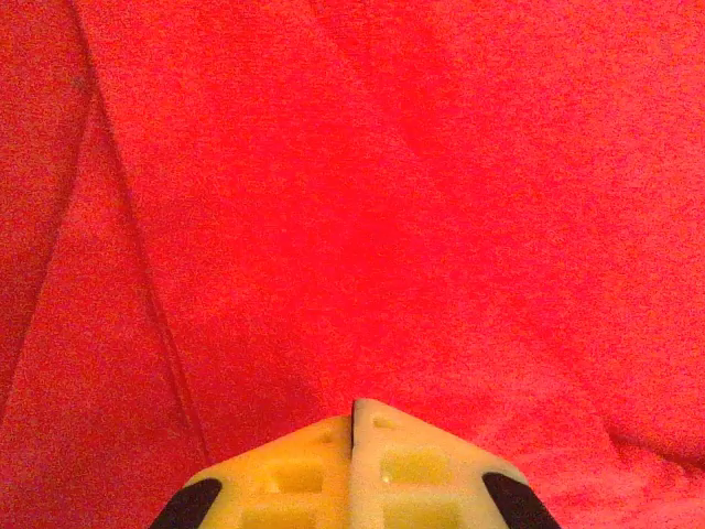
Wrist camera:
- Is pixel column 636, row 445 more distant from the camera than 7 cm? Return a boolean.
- true
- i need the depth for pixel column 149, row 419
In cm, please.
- 10.5 cm
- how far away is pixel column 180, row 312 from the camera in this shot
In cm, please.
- 10.0 cm
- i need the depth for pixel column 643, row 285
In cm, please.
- 13.4 cm
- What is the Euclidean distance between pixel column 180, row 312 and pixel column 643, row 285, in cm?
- 13.5 cm
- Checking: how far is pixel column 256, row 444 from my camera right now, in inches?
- 4.4 in
